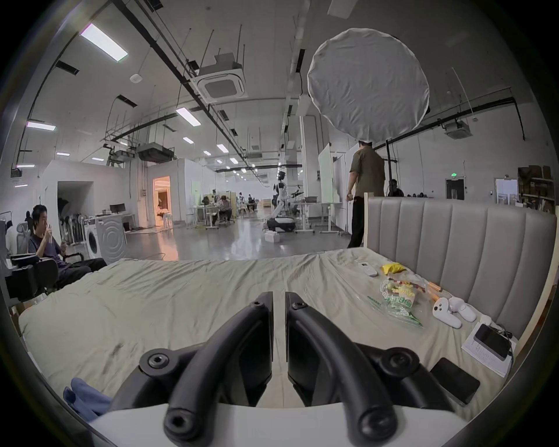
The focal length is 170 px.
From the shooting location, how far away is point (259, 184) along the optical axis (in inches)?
275.90

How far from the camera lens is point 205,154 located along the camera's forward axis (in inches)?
262.31

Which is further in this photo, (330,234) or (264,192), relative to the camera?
(264,192)

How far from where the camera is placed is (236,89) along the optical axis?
2.607 metres

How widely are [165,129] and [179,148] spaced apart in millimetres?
1129

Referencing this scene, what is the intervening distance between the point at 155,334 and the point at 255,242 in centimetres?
306.0

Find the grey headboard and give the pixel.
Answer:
[453, 236]

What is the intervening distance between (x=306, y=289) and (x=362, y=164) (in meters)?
1.896

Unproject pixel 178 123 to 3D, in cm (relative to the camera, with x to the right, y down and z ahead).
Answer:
(-403.7, -400.9, 500.2)

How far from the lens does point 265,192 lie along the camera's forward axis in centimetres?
698.1

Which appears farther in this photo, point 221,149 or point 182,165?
point 221,149

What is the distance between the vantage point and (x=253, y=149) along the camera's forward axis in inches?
275.27

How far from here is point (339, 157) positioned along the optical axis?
3505mm

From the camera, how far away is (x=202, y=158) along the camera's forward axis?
6711 millimetres

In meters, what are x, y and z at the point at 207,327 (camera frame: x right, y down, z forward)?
(-0.218, 0.314, 0.407)

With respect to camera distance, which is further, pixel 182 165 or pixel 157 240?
pixel 182 165

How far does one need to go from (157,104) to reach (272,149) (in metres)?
5.102

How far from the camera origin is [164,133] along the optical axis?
16.698 feet
